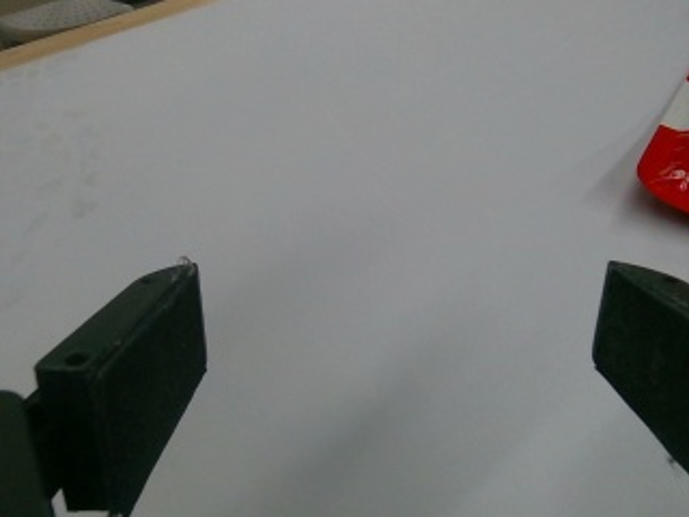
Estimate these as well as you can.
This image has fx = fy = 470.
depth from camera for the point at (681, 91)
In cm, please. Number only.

25.9

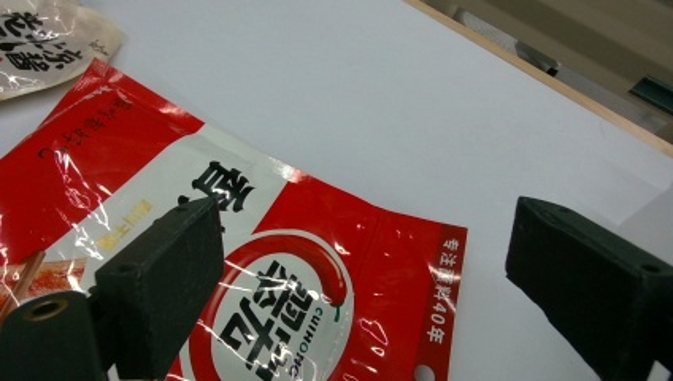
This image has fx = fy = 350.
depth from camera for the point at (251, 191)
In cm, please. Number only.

17.9

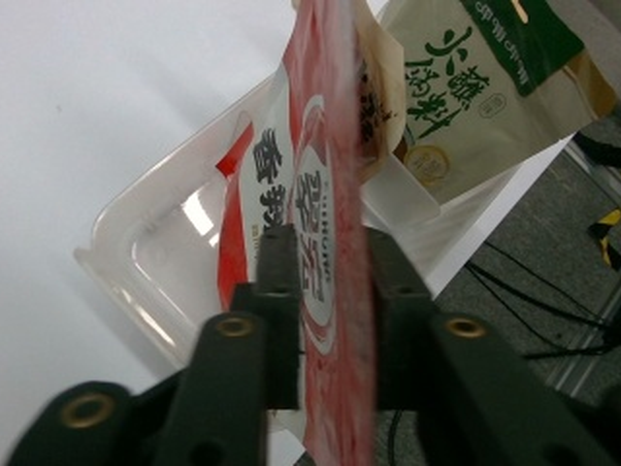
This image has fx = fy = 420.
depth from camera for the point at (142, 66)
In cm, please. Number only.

29.8

